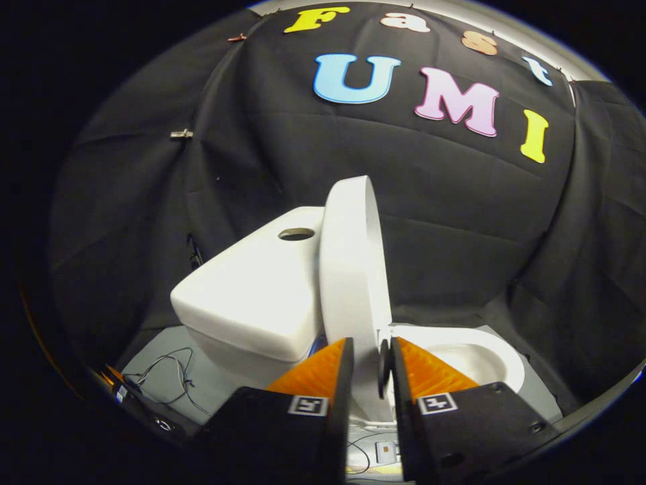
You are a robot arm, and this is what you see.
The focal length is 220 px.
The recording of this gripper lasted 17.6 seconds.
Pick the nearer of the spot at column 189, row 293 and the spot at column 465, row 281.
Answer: the spot at column 189, row 293
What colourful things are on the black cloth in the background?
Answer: Colourful letters spelling "Fast UMI" are on the black cloth.
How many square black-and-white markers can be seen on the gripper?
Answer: Two markers
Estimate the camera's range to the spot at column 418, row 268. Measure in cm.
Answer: approximately 95.8cm
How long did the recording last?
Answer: The recording lasted 17.6 seconds.
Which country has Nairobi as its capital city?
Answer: Nairobi is the capital of Kenya.
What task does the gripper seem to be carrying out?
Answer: Moving a toilet's lid or seat
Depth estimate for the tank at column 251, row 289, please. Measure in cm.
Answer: approximately 18.1cm
